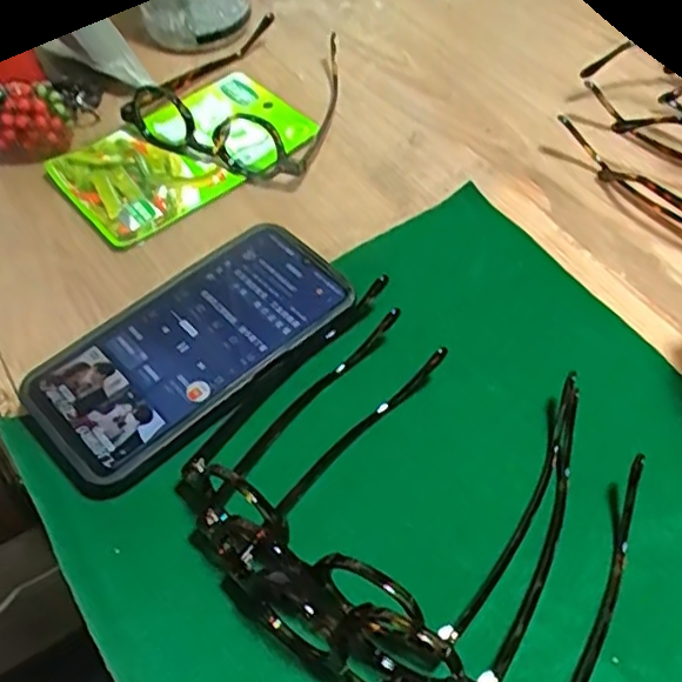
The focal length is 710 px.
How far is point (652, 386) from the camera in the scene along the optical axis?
1.155ft

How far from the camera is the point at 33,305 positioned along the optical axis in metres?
0.385

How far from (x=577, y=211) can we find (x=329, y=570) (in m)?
0.274

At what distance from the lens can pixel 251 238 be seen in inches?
15.90

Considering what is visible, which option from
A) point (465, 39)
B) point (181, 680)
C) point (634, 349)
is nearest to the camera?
point (181, 680)

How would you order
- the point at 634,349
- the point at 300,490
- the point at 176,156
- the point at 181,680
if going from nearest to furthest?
the point at 181,680
the point at 300,490
the point at 634,349
the point at 176,156

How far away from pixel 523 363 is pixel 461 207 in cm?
12.2

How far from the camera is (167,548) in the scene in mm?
312

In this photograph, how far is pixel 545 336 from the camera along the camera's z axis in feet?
1.225

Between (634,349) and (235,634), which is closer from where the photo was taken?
(235,634)

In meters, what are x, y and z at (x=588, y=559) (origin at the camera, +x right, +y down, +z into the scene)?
(0.106, 0.093, 0.302)

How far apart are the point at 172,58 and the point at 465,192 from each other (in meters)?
0.257

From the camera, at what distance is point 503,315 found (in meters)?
0.379

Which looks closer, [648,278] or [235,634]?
[235,634]

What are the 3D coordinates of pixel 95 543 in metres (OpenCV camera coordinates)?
(-0.108, 0.089, 0.311)

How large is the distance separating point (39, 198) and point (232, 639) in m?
0.323

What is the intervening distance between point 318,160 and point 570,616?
0.314 meters

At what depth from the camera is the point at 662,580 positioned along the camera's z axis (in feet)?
0.974

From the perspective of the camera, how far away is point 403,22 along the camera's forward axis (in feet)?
1.914

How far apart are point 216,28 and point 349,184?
20.8 cm

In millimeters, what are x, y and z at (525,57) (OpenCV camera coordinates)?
(138, -213, 539)

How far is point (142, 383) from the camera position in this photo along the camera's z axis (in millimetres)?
348

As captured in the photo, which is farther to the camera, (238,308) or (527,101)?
(527,101)
